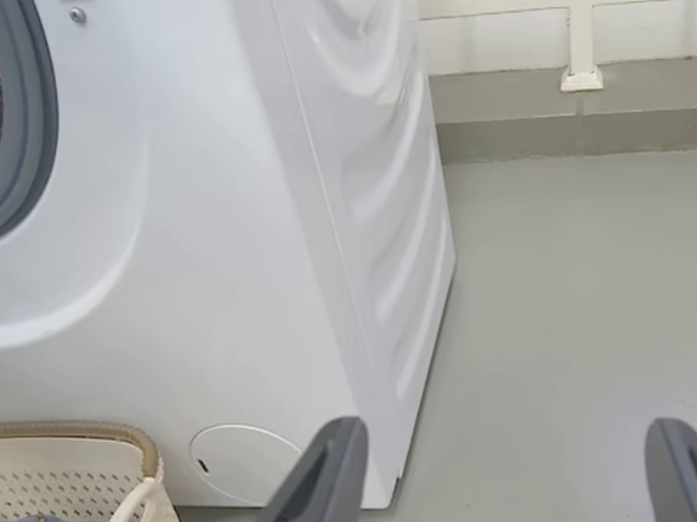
Euclidean point (223, 516)–point (284, 127) (inches):
15.4
depth of point (223, 516) (inches):
25.9
depth reading for point (183, 40) (inches):
16.0
point (143, 195) depth (from camera) (inches):
18.6
point (85, 416) distance from viewpoint (inches):
24.3
point (359, 379) z-depth (inches):
21.5
range point (183, 40) to point (85, 416) (inches):
13.8
estimated depth of point (284, 127) (inches):
17.2
